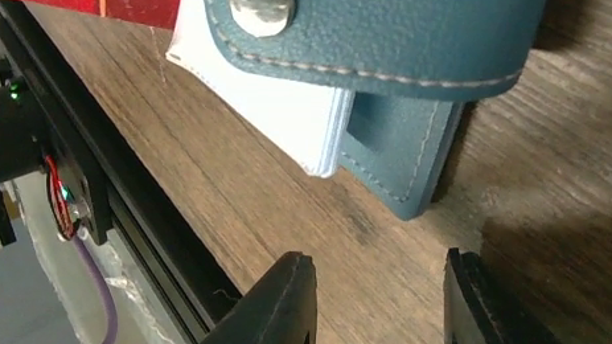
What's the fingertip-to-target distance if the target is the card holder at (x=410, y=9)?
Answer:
The distance separating the card holder at (x=410, y=9) from the fingertips is 57 millimetres.
